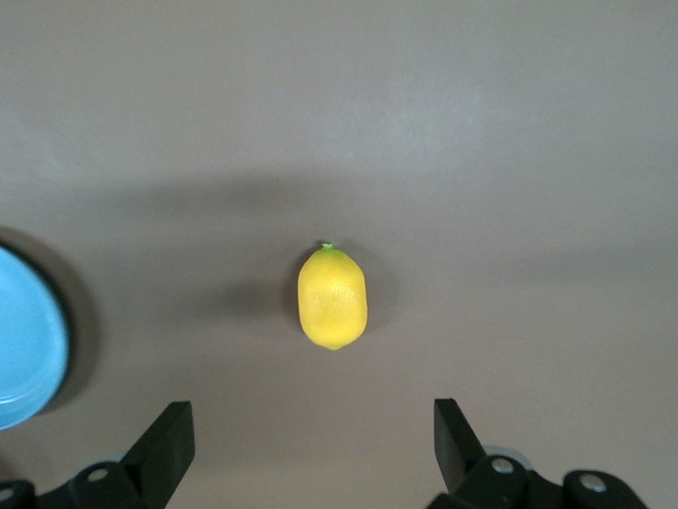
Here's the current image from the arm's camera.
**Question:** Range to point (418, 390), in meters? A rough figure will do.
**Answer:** ~0.42 meters.

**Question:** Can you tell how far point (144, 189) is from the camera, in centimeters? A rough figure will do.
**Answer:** ~37 centimeters.

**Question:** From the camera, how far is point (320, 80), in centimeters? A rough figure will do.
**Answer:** ~35 centimeters.

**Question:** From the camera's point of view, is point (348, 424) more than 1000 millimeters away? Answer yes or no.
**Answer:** No.

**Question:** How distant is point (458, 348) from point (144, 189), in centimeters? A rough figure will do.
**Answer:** ~33 centimeters.

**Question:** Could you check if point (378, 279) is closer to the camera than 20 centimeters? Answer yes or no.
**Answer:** No.

